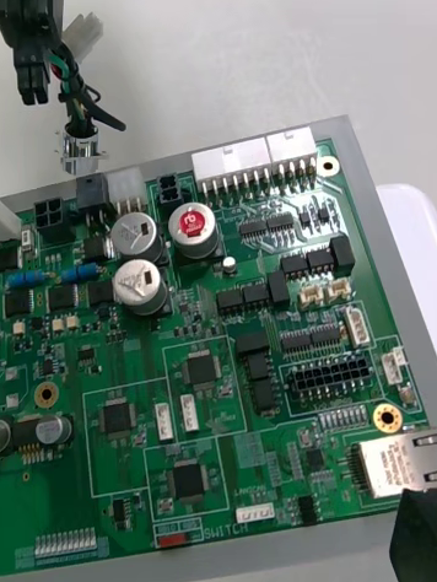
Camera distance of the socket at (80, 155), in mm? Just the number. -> 314
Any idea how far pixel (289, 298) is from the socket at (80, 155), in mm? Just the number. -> 205
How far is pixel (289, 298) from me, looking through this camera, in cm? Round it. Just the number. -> 17
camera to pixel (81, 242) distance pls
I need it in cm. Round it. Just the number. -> 20
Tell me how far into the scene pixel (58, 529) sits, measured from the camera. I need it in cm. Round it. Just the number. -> 17
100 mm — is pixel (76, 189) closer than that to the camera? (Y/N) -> N
